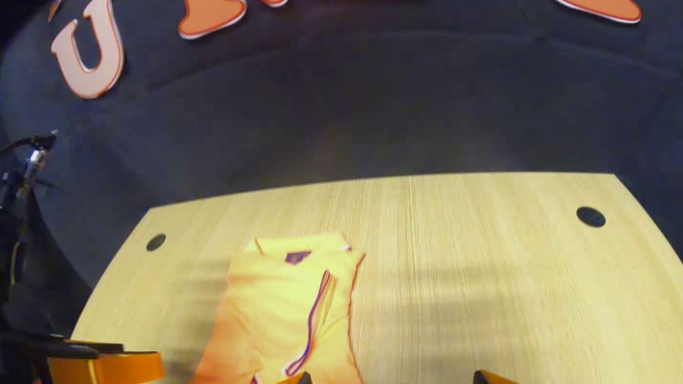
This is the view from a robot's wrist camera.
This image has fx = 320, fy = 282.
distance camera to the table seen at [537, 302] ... 28.9 cm
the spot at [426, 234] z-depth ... 43.9 cm
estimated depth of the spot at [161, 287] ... 47.7 cm
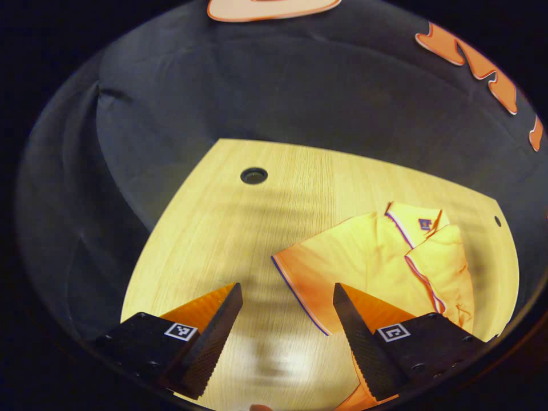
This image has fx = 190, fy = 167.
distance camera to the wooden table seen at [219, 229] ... 29.6 cm
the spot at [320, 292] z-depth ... 21.4 cm
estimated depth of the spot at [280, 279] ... 23.5 cm
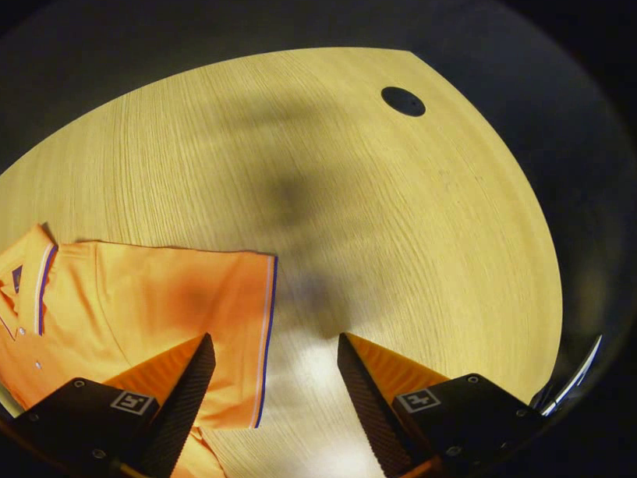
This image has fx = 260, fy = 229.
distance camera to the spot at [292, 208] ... 18.3 cm
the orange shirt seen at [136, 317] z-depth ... 14.4 cm
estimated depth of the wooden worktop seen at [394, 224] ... 19.1 cm
